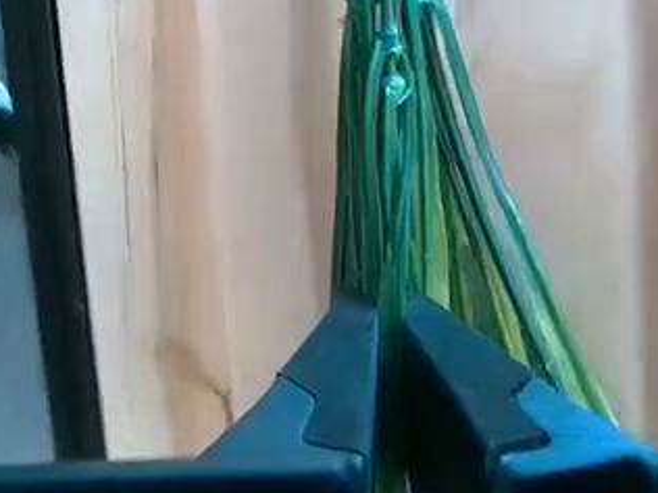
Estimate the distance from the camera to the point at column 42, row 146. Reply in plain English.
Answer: 23.4 centimeters from the camera.
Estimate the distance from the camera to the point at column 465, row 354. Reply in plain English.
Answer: 8.1 centimeters from the camera.
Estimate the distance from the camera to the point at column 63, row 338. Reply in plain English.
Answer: 24.6 centimeters from the camera.
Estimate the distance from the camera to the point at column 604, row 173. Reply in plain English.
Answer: 19.8 centimeters from the camera.
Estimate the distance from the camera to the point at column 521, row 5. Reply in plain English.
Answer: 19.4 centimeters from the camera.
